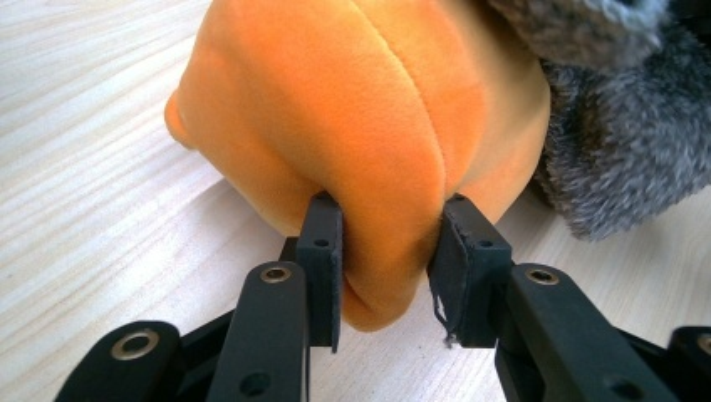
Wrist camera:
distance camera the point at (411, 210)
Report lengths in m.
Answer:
0.085
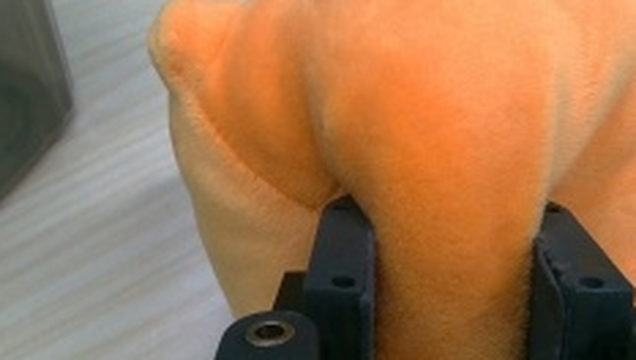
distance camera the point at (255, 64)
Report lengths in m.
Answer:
0.103
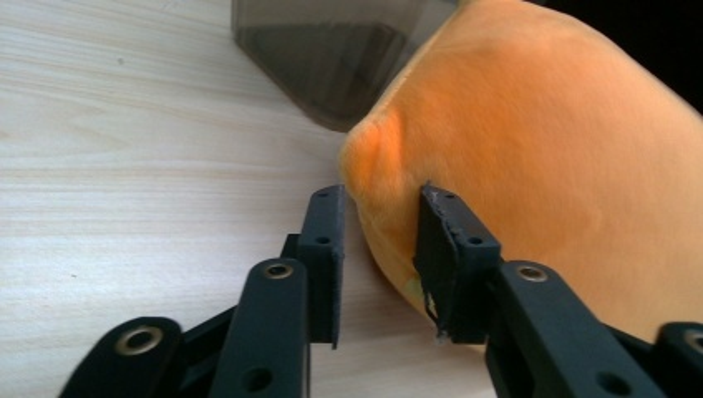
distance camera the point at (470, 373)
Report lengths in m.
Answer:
0.148
